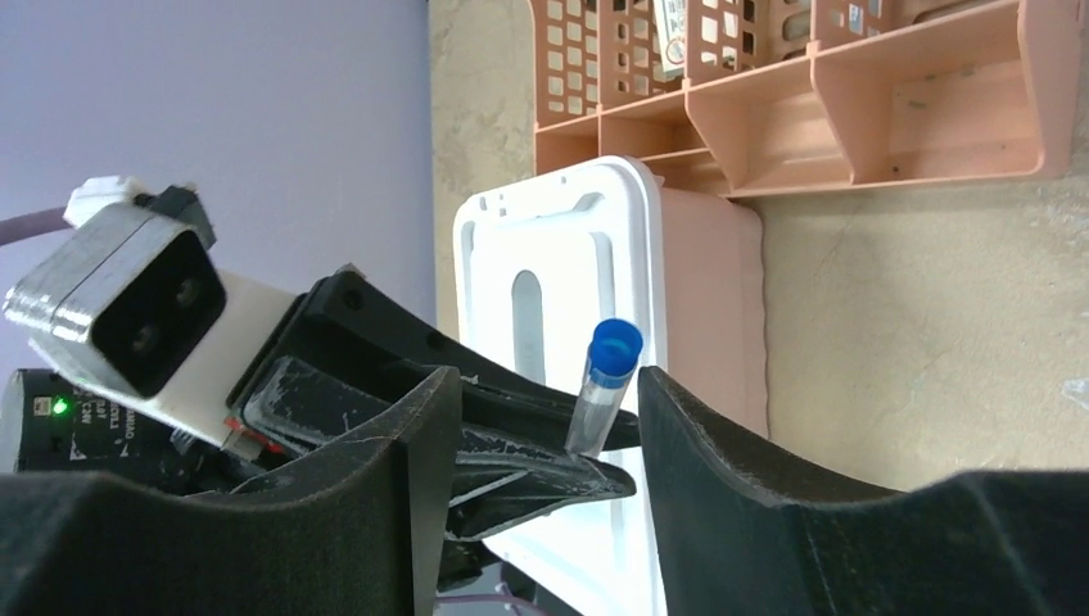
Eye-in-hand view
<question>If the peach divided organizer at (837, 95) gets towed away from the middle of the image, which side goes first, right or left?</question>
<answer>right</answer>
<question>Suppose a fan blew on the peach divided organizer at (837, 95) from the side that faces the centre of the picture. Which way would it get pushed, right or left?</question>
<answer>right</answer>
